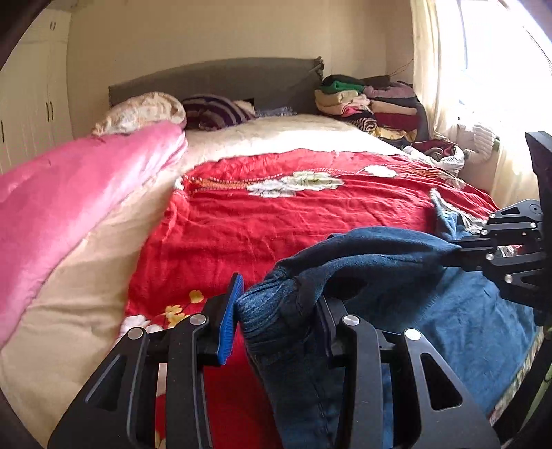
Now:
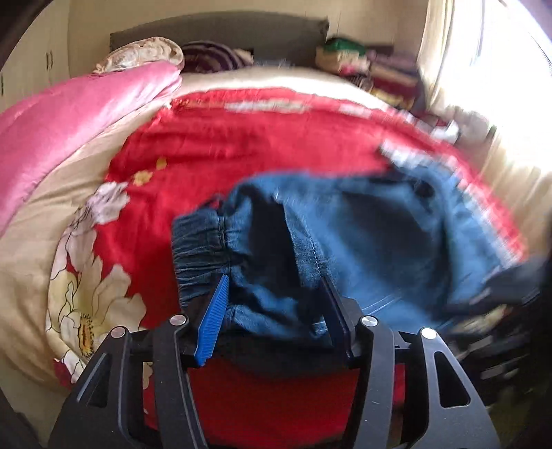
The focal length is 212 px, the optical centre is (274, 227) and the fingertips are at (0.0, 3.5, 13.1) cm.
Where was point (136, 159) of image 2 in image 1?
[162, 286]
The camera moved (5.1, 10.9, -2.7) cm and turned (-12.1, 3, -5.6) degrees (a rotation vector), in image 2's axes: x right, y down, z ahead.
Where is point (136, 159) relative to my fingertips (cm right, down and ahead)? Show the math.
Same point in image 1: (162, 286)
Lens distortion: too large to triangulate
Depth ≈ 24.9 cm
Right of the camera ≈ -19.9 cm
Down from the camera ≈ -9.9 cm
From the fingertips = (right, down, depth) − fingertips = (-19.9, -9.9, 24.9) − (0.0, 3.5, 13.1) = (-19.9, -13.4, 11.8) cm
Between the fingers? no
